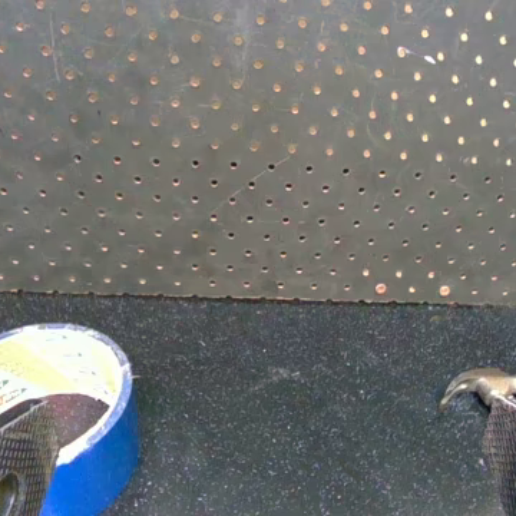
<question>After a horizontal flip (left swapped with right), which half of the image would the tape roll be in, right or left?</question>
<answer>Right.</answer>
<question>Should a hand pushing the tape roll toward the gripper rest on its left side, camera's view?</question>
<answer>Yes.</answer>
